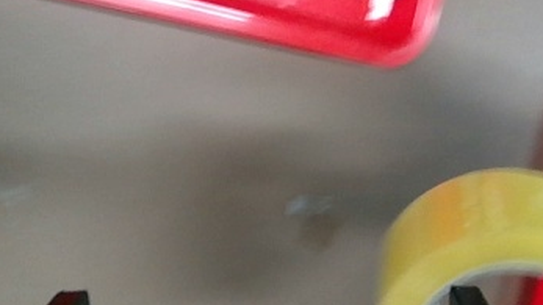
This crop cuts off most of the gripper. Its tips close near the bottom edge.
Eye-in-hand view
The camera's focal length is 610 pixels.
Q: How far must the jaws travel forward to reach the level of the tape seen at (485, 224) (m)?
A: Still 0.105 m.
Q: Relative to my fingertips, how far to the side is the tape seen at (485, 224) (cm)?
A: Probably 8.8 cm to the right.
